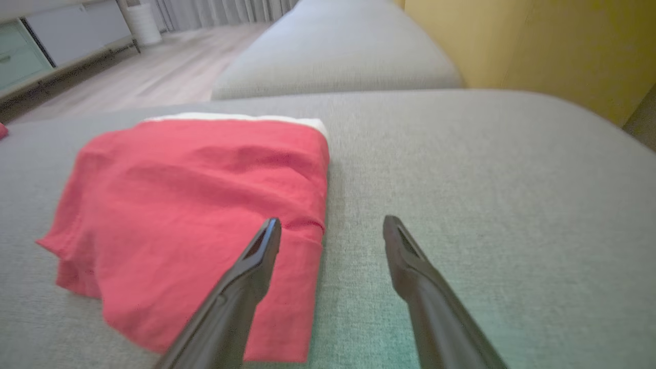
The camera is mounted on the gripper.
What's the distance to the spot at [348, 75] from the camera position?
508 mm
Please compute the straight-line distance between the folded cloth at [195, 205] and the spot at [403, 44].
642 mm
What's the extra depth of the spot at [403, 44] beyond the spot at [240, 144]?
430 mm
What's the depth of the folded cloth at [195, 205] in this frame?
140 mm
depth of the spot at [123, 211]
134 mm
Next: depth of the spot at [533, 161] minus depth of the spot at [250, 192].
75 mm
